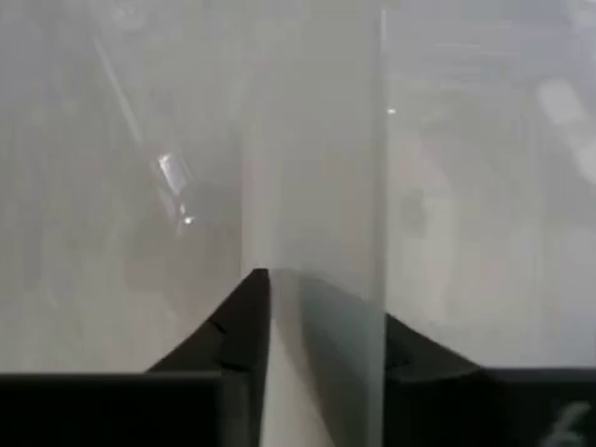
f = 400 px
Prompt: What distance is point (378, 80) from the camera at? Report lengths in cm.
Response: I'd say 22.9 centimetres.

Prompt: Guess how far point (424, 191) is from the lens. Report lengths in cm.
Response: It's 23.7 centimetres away.

Prompt: Please give distance of point (433, 247) from point (424, 191). Report lengths in cm.
Response: Close to 3.3 centimetres.

Prompt: camera to point (319, 98) distance pls
Report lengths in cm.
Response: About 22.5 centimetres.

Prompt: Depth estimate for point (558, 90), please. Report lengths in cm.
Response: Depth: 24.6 centimetres.

Prompt: how far away is point (238, 238) from the camera in this shot
Report lengths in cm.
Response: 21.9 centimetres from the camera.

Prompt: Please tell me the depth of point (433, 247) as seen from the camera. Report lengths in cm.
Response: Close to 24.1 centimetres.

Prompt: How far does point (397, 24) lie from the point of view of this shot? Report lengths in cm.
Response: Estimated at 22.7 centimetres.

